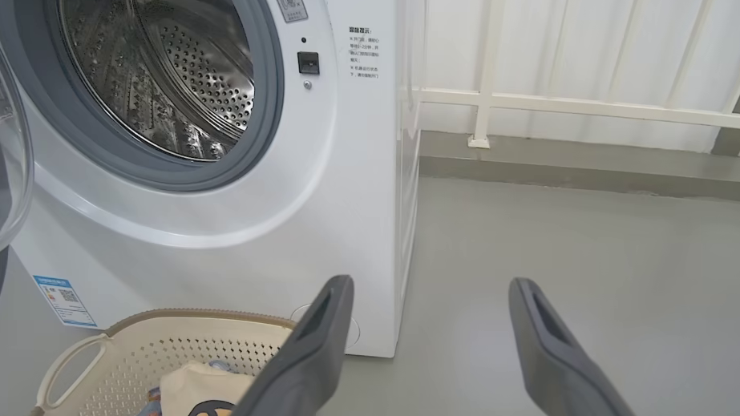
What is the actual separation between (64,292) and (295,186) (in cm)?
44.3

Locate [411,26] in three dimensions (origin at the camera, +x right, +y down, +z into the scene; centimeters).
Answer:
(4.8, -20.9, 45.9)

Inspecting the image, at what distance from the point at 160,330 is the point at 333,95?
40.1 cm

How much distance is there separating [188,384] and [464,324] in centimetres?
43.0

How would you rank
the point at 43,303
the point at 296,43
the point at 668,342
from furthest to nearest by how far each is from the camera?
1. the point at 43,303
2. the point at 668,342
3. the point at 296,43

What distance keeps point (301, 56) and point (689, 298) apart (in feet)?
2.718

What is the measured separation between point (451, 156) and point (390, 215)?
0.719 m

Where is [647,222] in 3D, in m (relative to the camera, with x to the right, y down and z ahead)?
(0.716, 0.036, 0.948)

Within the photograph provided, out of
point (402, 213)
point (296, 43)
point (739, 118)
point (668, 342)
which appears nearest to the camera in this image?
point (296, 43)

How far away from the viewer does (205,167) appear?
50.6cm

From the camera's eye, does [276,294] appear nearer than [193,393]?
No

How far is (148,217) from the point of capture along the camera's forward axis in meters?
0.561

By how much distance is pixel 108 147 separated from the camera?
0.532 meters

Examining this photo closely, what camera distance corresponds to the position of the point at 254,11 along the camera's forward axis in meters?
0.398

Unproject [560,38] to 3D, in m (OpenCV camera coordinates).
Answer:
(0.521, -0.466, 1.046)

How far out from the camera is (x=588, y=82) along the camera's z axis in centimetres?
111.3

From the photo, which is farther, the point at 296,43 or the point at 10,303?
the point at 10,303

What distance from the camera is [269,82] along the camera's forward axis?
0.431 m

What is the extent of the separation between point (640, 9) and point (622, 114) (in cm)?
27.5

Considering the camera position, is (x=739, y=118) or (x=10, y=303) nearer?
(x=10, y=303)

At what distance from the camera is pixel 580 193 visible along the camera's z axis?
3.566 ft

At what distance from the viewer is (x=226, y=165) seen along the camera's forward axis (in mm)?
492

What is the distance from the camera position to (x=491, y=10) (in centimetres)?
102.5
